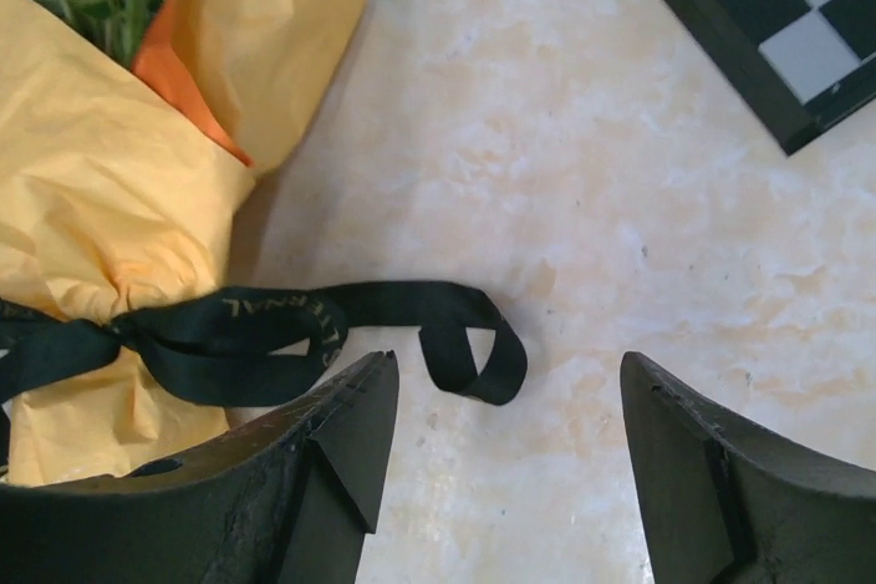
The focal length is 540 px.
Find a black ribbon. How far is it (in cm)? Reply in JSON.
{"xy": [205, 341], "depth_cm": 23.0}
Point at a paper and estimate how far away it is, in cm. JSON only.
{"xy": [121, 188], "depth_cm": 20.8}
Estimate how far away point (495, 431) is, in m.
0.278
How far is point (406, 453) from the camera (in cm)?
27.8
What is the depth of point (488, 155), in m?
0.299
